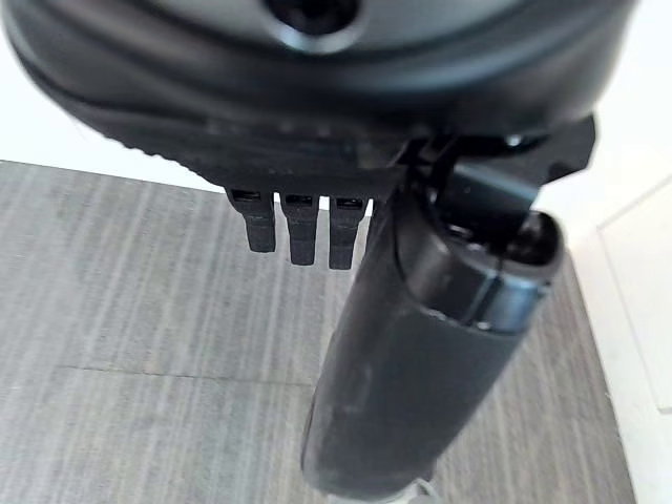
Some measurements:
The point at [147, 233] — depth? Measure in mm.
687
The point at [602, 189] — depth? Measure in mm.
696
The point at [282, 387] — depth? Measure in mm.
605
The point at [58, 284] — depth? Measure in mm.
622
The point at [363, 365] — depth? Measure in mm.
66
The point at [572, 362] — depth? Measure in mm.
647
